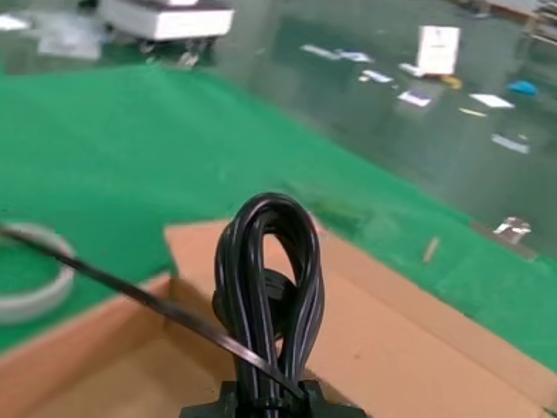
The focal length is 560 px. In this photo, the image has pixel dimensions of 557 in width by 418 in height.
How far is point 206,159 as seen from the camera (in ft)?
2.060

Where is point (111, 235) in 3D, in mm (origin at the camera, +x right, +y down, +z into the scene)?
(-143, 23, 469)

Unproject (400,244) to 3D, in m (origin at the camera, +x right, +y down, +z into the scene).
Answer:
(0.124, 0.036, 0.581)

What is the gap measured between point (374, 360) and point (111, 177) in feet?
1.027

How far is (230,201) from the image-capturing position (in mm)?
566

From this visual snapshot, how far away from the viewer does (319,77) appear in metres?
3.406

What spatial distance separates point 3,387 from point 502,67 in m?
5.087

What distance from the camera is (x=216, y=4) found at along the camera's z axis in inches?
124.16

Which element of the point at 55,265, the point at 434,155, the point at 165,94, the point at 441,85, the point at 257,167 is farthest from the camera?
the point at 441,85

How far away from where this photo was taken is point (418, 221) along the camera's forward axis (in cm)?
63.0

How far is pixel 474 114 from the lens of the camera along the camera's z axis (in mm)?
3558

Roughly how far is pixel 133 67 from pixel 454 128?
8.948 ft

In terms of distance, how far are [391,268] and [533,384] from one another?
15.2cm

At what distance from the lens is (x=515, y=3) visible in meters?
6.697

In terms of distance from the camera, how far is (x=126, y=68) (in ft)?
2.665

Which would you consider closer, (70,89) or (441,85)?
(70,89)

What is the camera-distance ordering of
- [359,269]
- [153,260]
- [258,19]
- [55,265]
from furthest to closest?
[258,19], [359,269], [153,260], [55,265]

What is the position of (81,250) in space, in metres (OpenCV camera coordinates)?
(-0.160, 0.033, 0.443)

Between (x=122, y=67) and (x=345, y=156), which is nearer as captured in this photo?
(x=345, y=156)

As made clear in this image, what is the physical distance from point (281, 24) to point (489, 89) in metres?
1.614

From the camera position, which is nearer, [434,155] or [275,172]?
[275,172]

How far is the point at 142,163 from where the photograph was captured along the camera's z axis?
586 mm

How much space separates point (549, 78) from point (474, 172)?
100.74 inches
